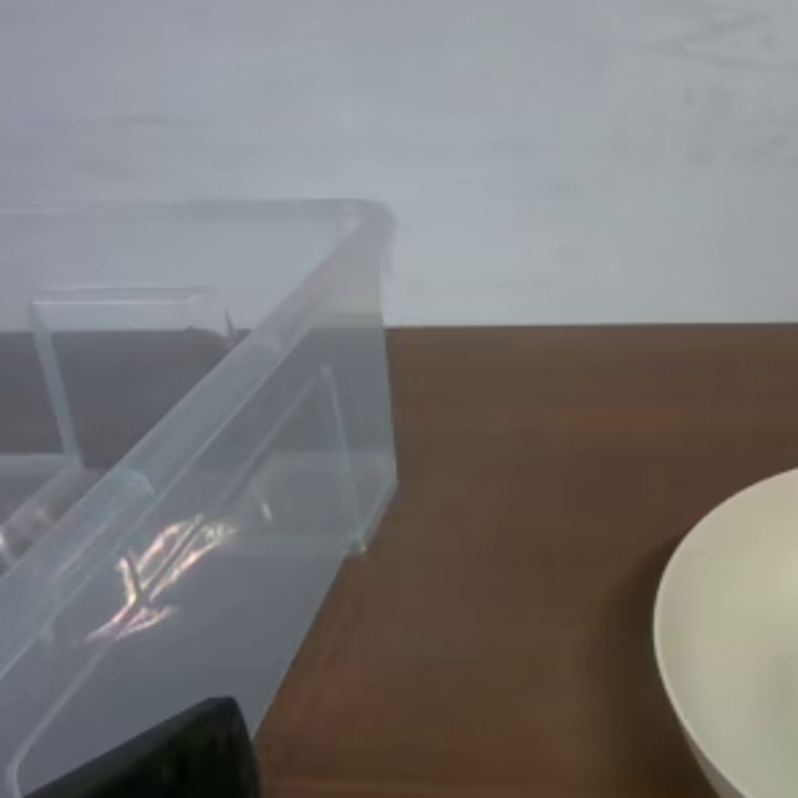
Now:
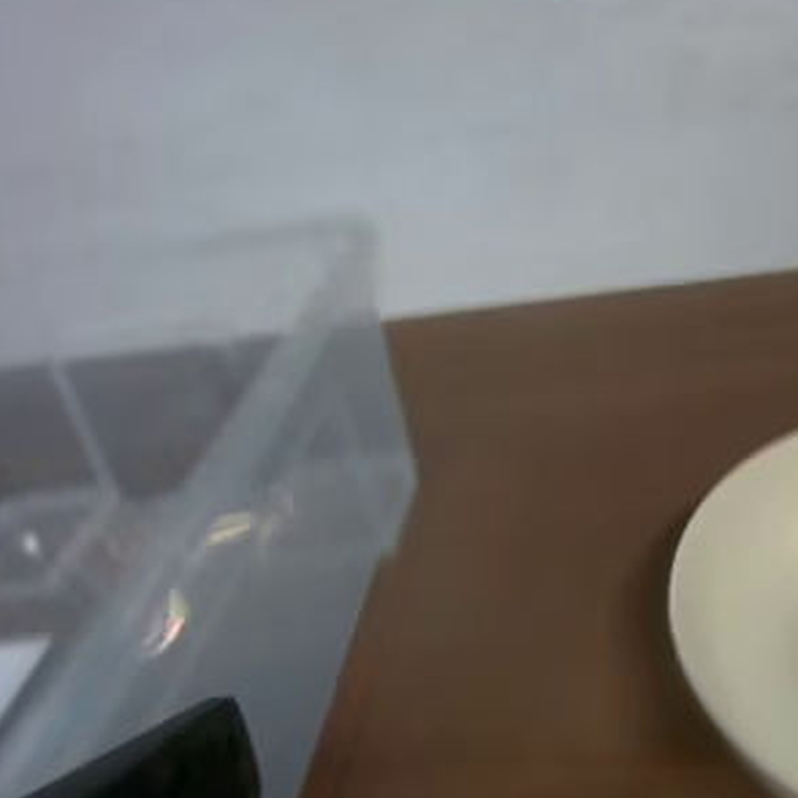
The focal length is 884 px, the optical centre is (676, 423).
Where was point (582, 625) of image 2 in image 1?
[555, 644]
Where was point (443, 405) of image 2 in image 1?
[433, 416]
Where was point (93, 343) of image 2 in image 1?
[82, 304]
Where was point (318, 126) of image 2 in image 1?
[343, 128]
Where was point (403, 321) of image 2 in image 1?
[405, 329]
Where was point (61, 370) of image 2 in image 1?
[44, 334]
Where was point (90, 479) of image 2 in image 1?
[55, 446]
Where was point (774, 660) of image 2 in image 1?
[757, 698]
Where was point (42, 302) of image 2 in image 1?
[35, 256]
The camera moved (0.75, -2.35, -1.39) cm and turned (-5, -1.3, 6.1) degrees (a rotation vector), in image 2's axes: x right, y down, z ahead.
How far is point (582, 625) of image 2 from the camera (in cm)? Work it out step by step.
Same point in image 1: (555, 644)
Lens distortion: small
With the camera's turn undone = (555, 644) rotated by (5, 1.3, -6.1) degrees = (597, 573)
Disparity in y = 573 - 625 = -52 px
Pixels from centre = 573 - 423 = 150 px
Depth = (focal length * move down - pixels from centre * move ahead) / disparity = (884 * (-2.35) - 150 * (-1.39)) / (-52) = (-2077.4 - (-208.5)) / (-52) = -1868.9 / (-52) = 35.9 cm
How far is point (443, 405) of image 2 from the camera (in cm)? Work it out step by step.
Same point in image 1: (433, 416)
Lens distortion: small
With the camera's turn undone = (433, 416) rotated by (5, 1.3, -6.1) degrees = (450, 364)
Disparity in y = 364 - 405 = -41 px
Pixels from centre = 364 - 423 = -59 px
Depth = (focal length * move down - pixels from centre * move ahead) / disparity = (884 * (-2.35) - (-59) * (-1.39)) / (-41) = (-2077.4 - 82.01) / (-41) = -2159.41 / (-41) = 52.7 cm
